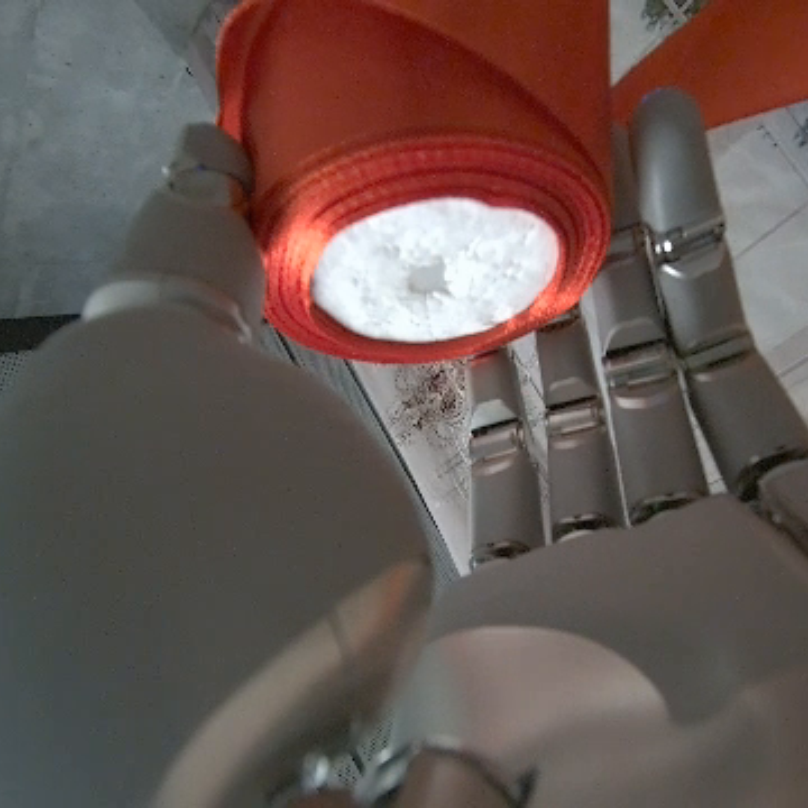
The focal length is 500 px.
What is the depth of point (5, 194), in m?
0.877
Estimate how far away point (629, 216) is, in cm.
11.0
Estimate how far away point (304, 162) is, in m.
0.080
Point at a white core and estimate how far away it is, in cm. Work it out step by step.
Location: (436, 268)
Opposite edges: (315, 270), (553, 270)
Apparent size = 553 − 315 = 238 px
Actual size ≈ 4.7 cm
Distance from the camera = focal length × actual size / apparent size = 500 × 4.7 / 238 = 9.9 cm
